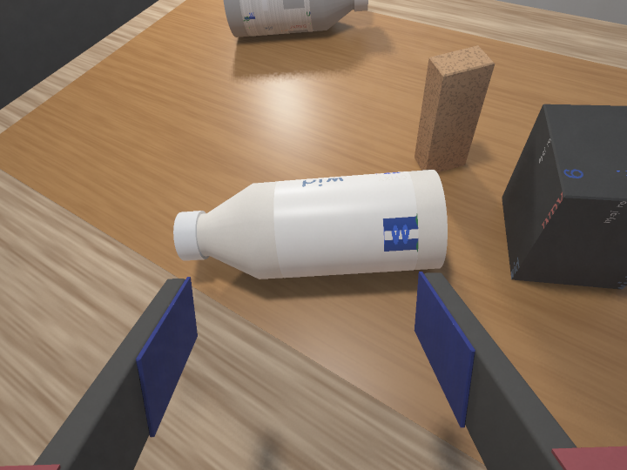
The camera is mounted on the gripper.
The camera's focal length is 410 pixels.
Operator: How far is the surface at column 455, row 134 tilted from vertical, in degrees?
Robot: 0 degrees
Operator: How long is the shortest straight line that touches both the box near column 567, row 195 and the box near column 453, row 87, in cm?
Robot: 3.7 centimetres
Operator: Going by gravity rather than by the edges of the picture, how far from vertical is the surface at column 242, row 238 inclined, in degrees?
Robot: 41 degrees
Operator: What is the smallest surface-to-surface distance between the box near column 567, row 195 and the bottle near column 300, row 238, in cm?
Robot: 4.4 centimetres
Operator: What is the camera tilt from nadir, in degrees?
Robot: 35 degrees
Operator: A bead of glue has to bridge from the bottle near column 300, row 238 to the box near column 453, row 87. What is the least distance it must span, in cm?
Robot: 3.1 centimetres
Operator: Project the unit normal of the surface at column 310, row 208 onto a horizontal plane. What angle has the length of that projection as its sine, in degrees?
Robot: 14 degrees
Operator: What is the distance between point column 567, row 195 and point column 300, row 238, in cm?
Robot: 12.6 centimetres
